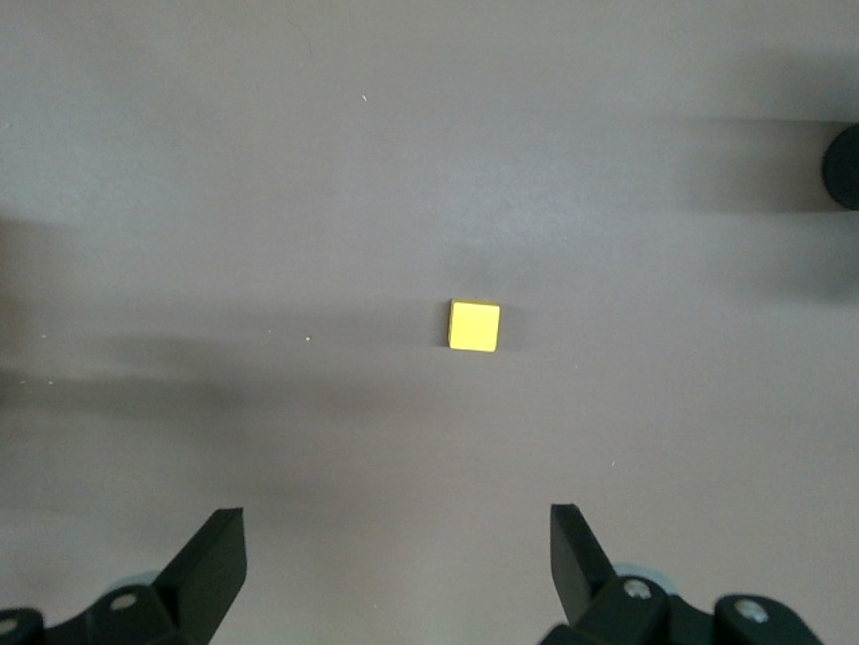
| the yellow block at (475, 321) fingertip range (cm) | 39.6 |
